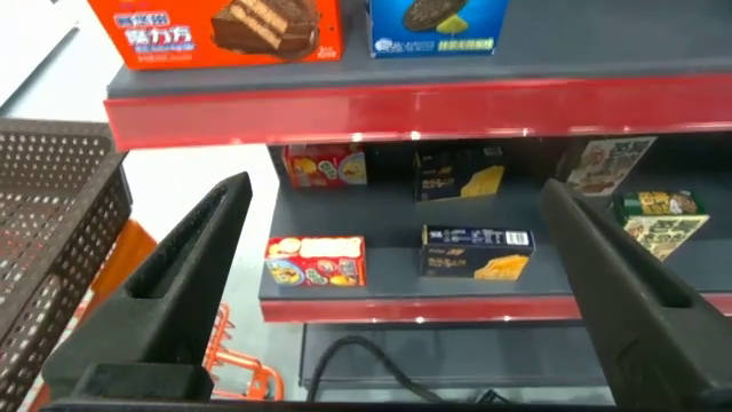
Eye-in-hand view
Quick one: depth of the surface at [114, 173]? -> 322 mm
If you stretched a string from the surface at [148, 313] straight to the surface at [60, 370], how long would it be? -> 16 mm
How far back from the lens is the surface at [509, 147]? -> 696 mm
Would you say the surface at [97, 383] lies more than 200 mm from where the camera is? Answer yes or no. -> No
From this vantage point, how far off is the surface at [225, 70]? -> 284 mm
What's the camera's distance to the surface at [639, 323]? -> 78 mm
